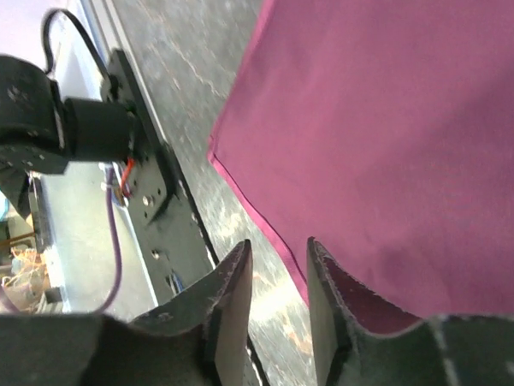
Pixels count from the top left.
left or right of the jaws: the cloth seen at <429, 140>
right
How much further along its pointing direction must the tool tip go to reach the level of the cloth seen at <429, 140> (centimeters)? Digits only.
4.7
